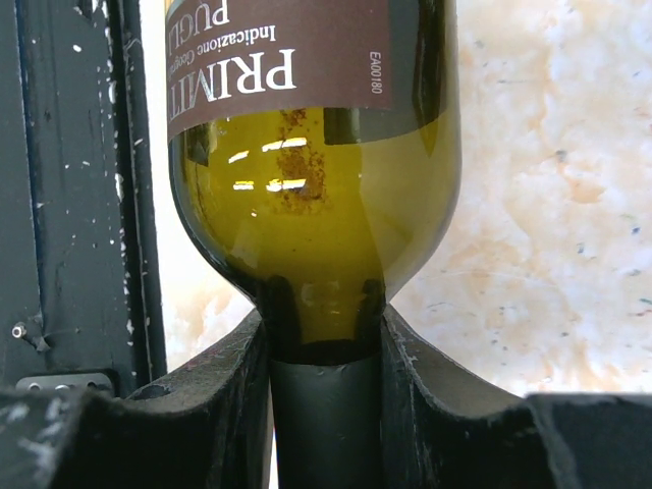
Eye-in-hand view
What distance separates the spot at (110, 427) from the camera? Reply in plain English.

The spot at (110, 427) is at a depth of 1.6 inches.

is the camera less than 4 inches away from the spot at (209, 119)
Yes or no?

Yes

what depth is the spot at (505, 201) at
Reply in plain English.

The camera sees the spot at (505, 201) at a depth of 10.6 inches.

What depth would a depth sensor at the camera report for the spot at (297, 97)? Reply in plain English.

The camera sees the spot at (297, 97) at a depth of 3.2 inches.

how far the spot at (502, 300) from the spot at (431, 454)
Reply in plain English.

The actual distance between the spot at (502, 300) and the spot at (431, 454) is close to 9.1 inches.

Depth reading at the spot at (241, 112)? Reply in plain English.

The estimated depth of the spot at (241, 112) from the camera is 3.3 inches.

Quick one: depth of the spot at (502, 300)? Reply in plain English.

The camera sees the spot at (502, 300) at a depth of 10.7 inches.

